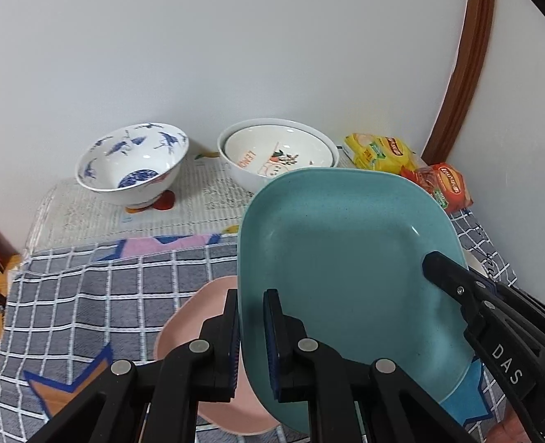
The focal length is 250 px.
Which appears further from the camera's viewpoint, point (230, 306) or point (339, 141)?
point (339, 141)

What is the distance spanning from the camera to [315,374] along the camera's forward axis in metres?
0.065

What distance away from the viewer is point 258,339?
4.40 inches

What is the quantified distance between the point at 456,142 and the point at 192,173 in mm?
720

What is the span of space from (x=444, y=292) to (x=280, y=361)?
0.133 metres

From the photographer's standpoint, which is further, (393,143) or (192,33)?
(393,143)

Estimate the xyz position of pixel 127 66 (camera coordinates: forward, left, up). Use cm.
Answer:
(30.8, 23.1, 26.2)

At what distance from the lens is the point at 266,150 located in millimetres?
465

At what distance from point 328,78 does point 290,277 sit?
1.460 ft

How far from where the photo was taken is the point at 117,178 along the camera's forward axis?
0.371 metres

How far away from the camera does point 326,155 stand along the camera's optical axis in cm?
41.8

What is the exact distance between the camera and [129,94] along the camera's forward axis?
1.129ft

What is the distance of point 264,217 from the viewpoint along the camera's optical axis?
5.86 inches

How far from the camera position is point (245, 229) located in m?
0.135

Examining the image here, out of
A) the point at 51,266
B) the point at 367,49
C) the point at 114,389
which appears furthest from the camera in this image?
the point at 367,49

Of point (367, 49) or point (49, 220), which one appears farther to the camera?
point (367, 49)

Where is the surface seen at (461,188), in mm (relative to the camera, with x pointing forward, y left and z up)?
(425, -404, 74)

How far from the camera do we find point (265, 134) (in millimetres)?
461

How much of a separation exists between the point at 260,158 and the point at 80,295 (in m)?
0.367

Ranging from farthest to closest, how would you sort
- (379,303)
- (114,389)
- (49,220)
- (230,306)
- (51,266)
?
(49,220) > (51,266) > (379,303) > (230,306) > (114,389)

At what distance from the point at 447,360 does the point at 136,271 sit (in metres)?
0.318

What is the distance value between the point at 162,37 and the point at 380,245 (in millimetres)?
419

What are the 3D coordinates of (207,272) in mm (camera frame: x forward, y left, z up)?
(293, 77, -61)
